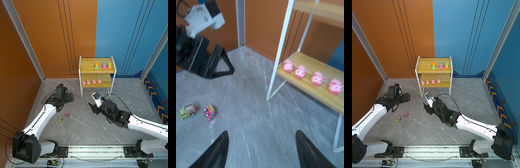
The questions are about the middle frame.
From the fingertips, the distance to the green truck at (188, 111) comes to 13.6 in.
